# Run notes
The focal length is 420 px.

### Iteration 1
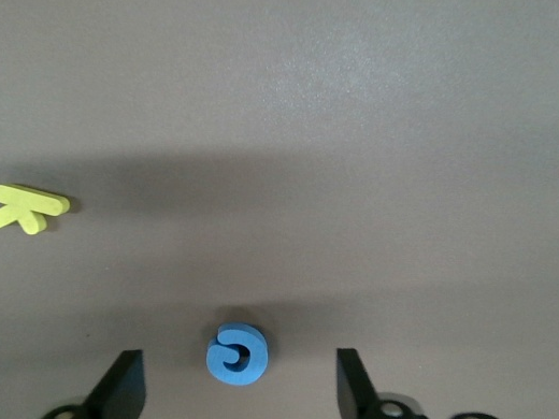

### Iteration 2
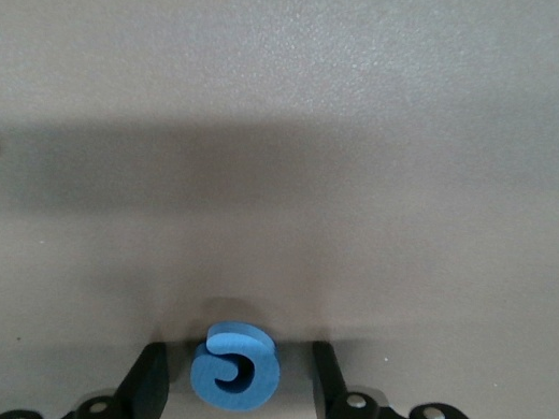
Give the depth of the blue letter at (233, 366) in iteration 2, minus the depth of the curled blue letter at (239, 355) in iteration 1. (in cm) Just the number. -6.8
